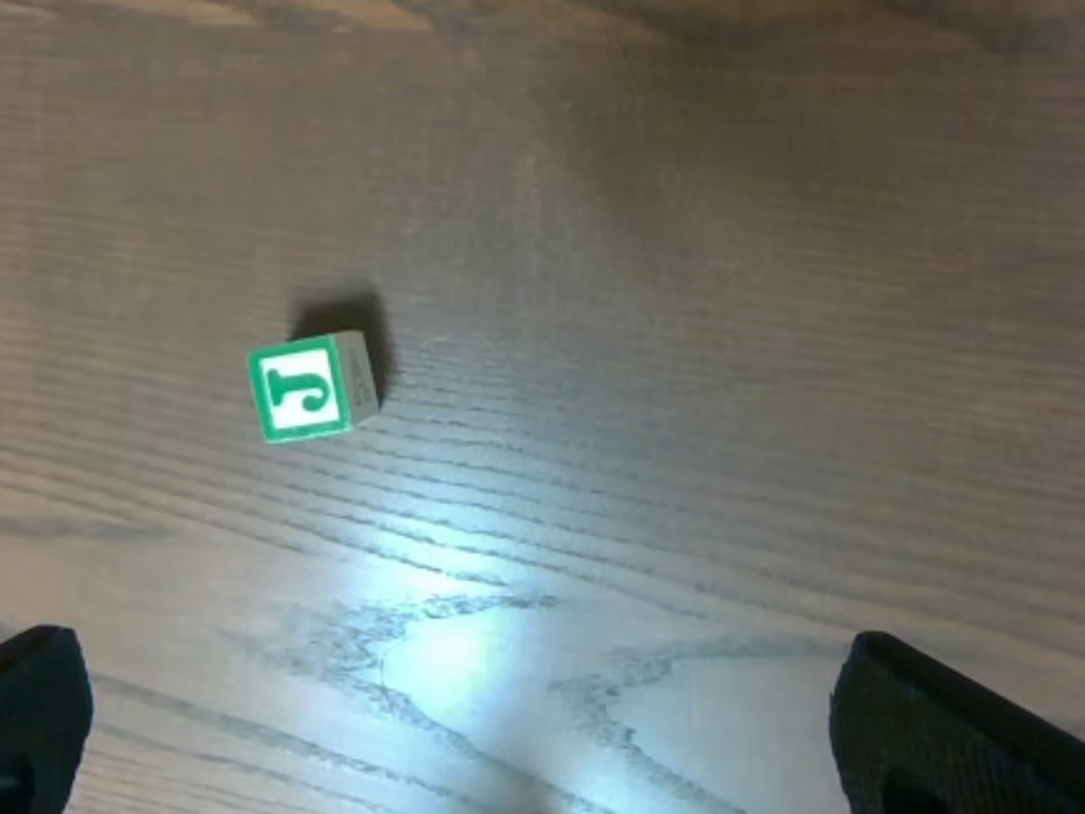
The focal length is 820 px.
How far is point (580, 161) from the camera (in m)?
0.256
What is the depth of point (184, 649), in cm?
30.3
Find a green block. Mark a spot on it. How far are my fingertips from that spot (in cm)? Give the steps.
Where the fingertips would meet: at (443, 673), depth ≈ 9.5 cm
Green block: at (314, 394), depth ≈ 24.7 cm
Forward = object depth − fingertip depth = 24.7 − 9.5 = 15.2 cm
Right of the fingertips ≈ -4.1 cm
Down from the fingertips ≈ -3.1 cm
Distance = √(forward² + right² + down²) = √(15.2² + (-4.1)² + (-3.1)²) = 16.0 cm
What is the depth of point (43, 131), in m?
0.291
